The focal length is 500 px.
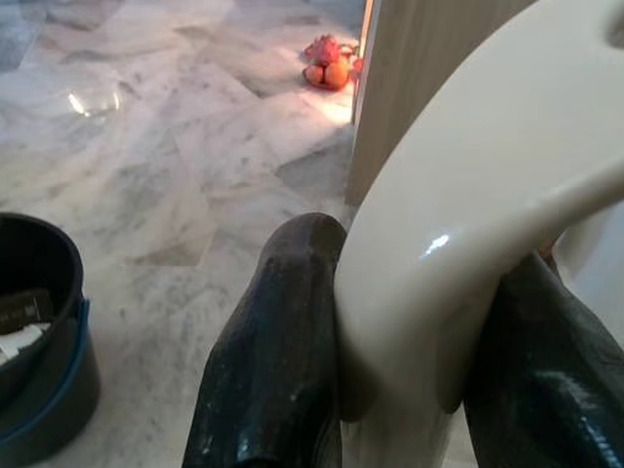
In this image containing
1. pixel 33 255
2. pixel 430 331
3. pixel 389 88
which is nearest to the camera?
pixel 430 331

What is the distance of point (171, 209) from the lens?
1.169 meters

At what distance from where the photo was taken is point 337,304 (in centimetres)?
6.4

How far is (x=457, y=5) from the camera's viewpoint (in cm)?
90.2

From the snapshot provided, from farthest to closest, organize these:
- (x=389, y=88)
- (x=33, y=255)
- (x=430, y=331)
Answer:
(x=389, y=88) → (x=33, y=255) → (x=430, y=331)

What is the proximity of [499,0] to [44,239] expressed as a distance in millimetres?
859

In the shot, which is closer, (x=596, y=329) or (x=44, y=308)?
(x=596, y=329)

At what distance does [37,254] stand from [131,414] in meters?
0.298

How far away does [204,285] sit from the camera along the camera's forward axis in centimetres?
101.3

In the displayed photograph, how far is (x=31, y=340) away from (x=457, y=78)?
31.84 inches

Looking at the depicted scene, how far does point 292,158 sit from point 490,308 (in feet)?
4.325

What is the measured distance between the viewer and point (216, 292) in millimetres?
1000

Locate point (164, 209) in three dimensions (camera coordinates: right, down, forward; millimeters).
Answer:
(-343, -56, 1167)

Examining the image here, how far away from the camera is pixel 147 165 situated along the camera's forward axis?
1285 mm

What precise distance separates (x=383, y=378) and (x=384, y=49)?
994 millimetres

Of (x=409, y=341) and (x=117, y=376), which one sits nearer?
(x=409, y=341)

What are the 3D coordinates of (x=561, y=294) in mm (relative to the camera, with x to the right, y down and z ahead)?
(33, 8, 64)

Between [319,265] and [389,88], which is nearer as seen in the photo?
[319,265]

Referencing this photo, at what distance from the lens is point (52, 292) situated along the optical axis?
790mm

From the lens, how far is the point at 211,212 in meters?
1.173

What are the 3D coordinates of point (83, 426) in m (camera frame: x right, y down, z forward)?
(-0.367, 0.309, 0.800)

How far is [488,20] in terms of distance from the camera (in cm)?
91.2
